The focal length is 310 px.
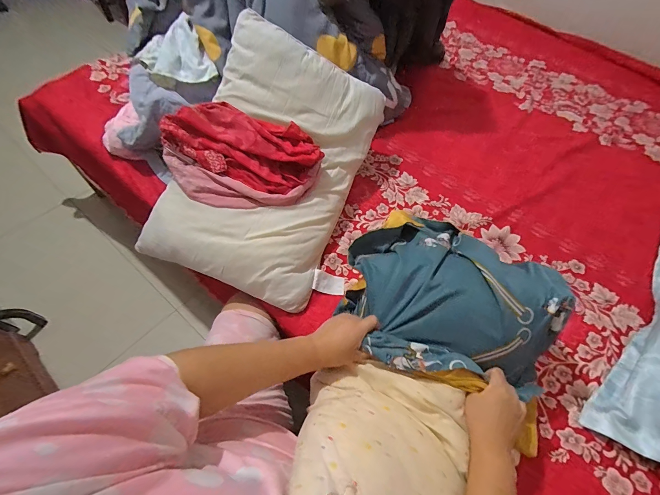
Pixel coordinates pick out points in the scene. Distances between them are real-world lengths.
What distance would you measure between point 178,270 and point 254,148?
2.815 ft

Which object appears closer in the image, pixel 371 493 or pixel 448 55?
pixel 371 493

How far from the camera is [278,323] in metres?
0.69

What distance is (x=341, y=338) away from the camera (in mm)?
507

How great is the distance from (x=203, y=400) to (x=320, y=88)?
709mm

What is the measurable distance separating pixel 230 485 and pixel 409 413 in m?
0.27

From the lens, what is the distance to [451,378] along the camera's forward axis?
475mm

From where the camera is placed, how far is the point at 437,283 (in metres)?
0.53

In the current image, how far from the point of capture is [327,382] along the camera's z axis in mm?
525

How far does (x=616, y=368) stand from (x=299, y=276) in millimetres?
700

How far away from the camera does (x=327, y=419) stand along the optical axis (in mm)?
417

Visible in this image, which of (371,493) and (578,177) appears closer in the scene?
(371,493)

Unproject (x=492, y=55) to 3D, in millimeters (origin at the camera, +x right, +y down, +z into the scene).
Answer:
(698, -824, 1330)

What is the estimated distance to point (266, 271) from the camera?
0.67 m

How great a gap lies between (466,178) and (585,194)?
34.4 cm

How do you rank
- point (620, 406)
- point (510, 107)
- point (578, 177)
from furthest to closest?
point (510, 107) → point (578, 177) → point (620, 406)

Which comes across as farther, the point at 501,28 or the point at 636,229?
the point at 501,28

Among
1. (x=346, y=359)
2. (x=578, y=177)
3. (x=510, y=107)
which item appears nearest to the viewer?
(x=346, y=359)

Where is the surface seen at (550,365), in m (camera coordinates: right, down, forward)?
(0.466, 0.249, 0.656)

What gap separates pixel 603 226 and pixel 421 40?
0.77 metres

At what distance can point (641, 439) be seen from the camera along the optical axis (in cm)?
55.5

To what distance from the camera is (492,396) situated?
0.47 meters

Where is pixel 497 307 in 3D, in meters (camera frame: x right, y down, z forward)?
(0.277, 0.100, 0.513)
